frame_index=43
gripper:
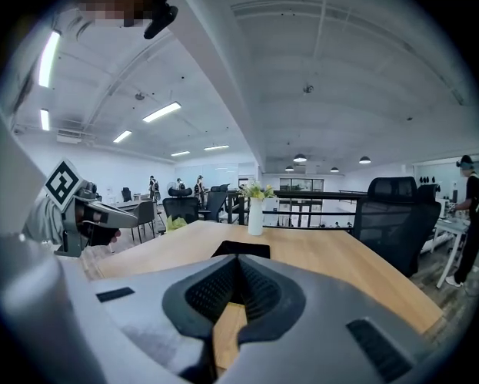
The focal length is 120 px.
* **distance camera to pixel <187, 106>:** 2.89 meters
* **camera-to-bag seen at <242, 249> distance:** 0.51 meters
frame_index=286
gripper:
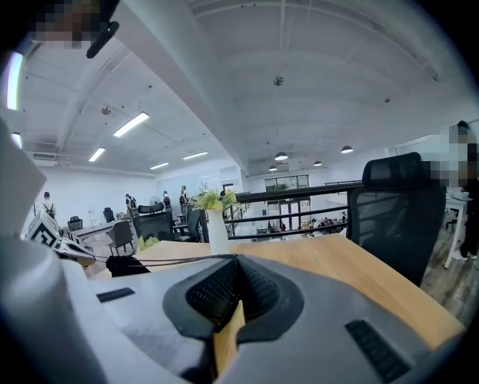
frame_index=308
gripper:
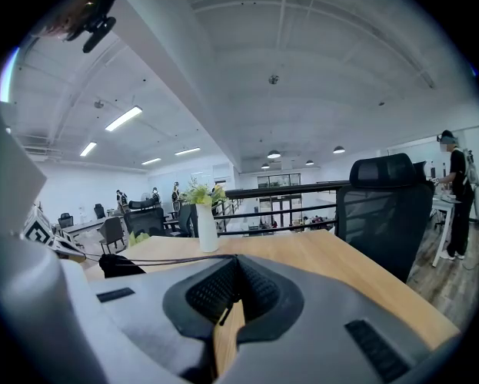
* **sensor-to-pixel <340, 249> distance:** 0.36 meters
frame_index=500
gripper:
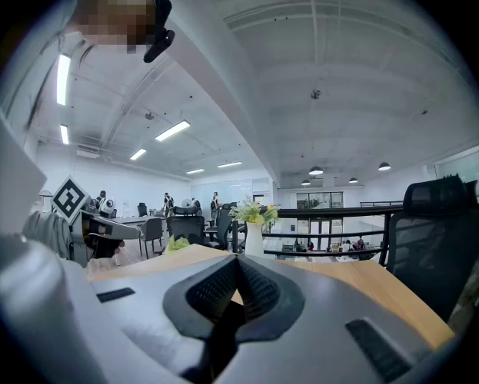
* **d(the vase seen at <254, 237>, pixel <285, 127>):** 3.85 meters
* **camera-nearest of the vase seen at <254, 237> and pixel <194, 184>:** the vase seen at <254, 237>
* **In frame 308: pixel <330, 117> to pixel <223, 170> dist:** 4.85 meters
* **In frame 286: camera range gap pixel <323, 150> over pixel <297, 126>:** 1.38 meters
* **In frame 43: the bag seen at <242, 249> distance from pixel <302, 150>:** 6.06 meters
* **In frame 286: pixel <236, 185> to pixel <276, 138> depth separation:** 0.77 meters
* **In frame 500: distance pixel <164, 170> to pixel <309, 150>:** 6.96 meters
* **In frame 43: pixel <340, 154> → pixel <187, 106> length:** 6.97 meters
